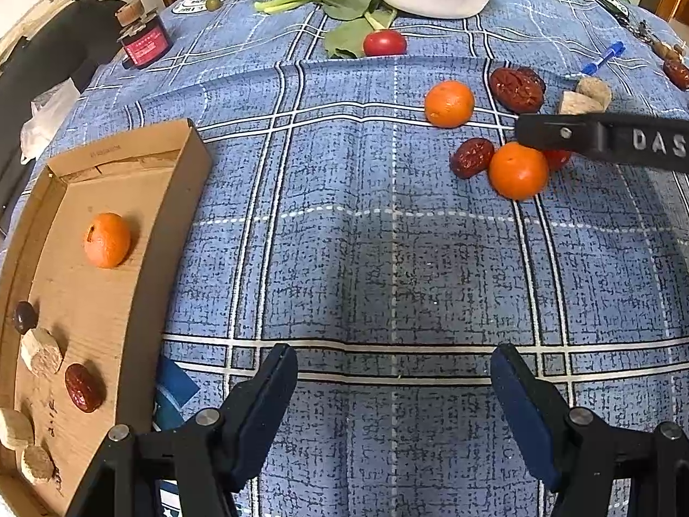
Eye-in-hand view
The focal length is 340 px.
Q: Want the red date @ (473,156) farther from the image centre? Push it from which side, right or left?
A: left
Q: To move the red date toward the middle of the image, do I slide it right or left?
A: left
